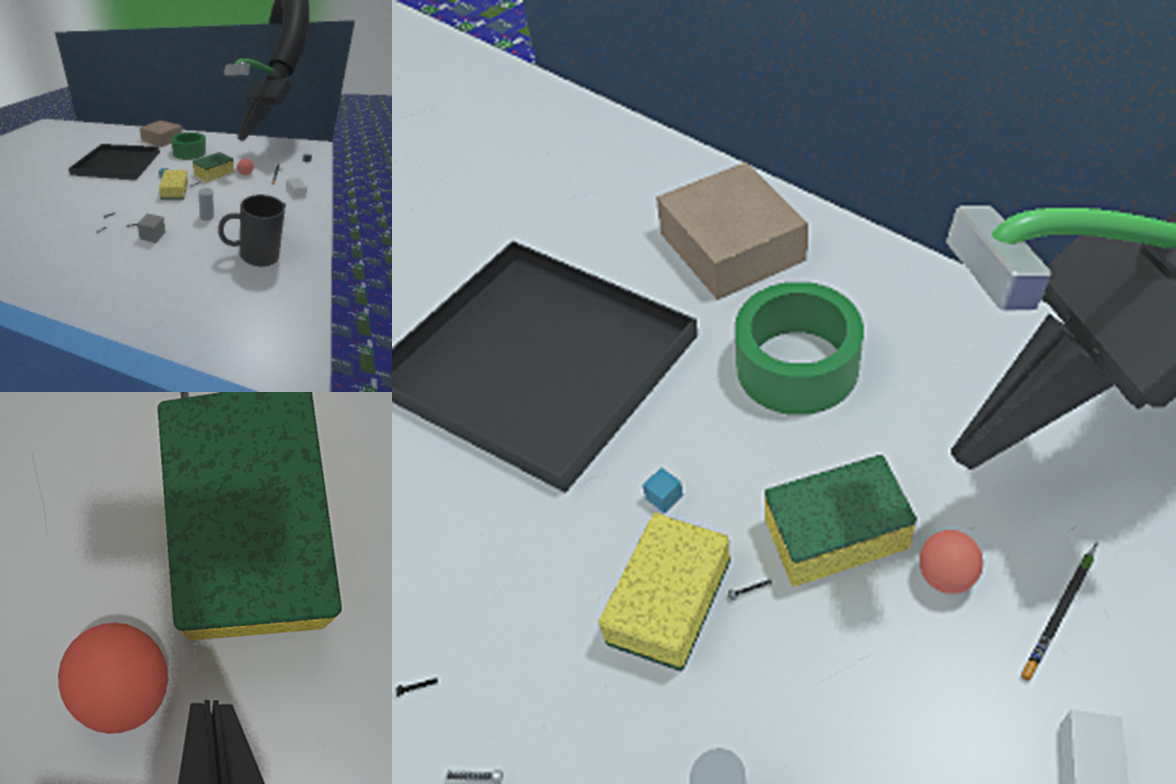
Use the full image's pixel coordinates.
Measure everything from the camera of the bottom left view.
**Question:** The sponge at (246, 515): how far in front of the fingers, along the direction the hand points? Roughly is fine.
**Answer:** About 75 mm

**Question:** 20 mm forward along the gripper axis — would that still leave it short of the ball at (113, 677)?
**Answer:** Yes

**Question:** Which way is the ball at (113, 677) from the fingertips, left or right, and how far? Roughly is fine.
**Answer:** 30 mm left

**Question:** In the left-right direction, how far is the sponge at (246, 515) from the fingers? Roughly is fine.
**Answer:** 17 mm right

